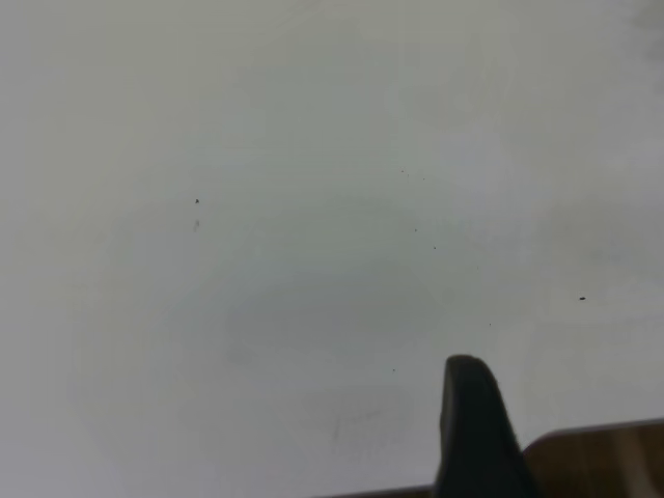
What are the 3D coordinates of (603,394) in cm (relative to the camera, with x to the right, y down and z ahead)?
(14.7, 7.8, 35.7)

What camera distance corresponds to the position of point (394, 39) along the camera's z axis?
0.418 meters

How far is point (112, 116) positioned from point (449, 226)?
22.3 cm

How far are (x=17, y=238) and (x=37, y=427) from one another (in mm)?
112

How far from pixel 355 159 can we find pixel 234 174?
7.6 cm

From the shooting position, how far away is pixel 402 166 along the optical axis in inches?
15.62

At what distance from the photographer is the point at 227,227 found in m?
0.387

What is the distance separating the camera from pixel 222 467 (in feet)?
1.139

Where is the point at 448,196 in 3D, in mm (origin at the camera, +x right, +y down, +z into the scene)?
(68, -36, 392)

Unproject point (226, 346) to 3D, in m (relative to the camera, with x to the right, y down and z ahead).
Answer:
(-0.065, 0.052, 0.367)

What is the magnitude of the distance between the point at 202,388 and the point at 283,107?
0.595 ft

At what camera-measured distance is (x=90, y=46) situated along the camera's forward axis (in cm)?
41.9

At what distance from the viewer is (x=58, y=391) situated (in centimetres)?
36.1

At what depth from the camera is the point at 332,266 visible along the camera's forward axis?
1.247ft

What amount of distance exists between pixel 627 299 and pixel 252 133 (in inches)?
9.75

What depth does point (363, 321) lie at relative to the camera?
1.215 feet

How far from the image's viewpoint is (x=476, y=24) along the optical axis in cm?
41.9

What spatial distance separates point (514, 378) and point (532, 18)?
0.770 feet
